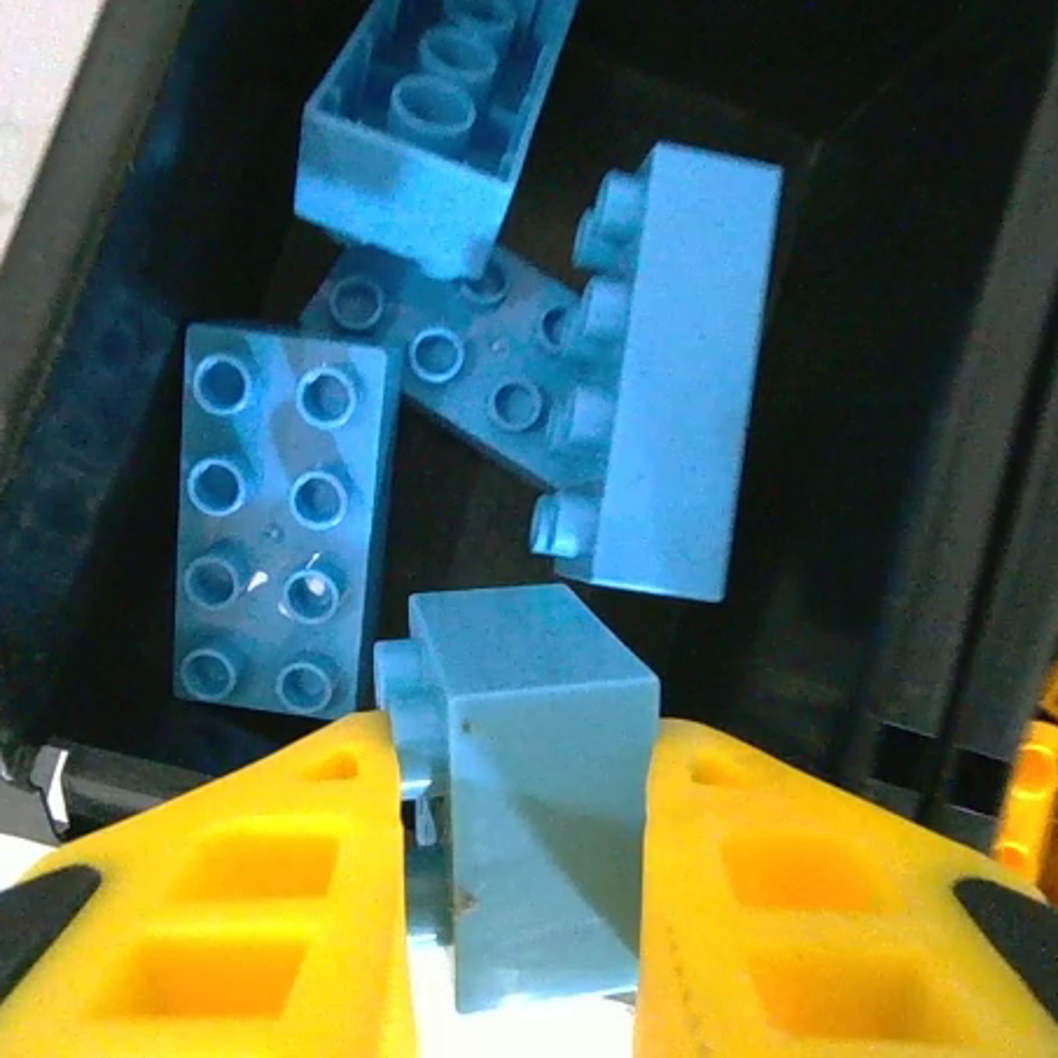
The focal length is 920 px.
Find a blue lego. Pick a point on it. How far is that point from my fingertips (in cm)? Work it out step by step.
Where the fingertips would meet: pixel (524, 778), depth: about 9.5 cm
Blue lego: pixel (531, 790), depth: about 8.1 cm
Forward = object depth - fingertip depth = 8.1 - 9.5 = -1.4 cm
Right of the fingertips: about 0.0 cm
Down from the fingertips: about -0.3 cm
Straight-line distance = sqrt(forward^2 + right^2 + down^2) = sqrt((-1.4)^2 + 0.0^2 + (-0.3)^2) = 1.4 cm
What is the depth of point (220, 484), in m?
0.143
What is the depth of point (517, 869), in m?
0.082
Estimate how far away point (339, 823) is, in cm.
7.1
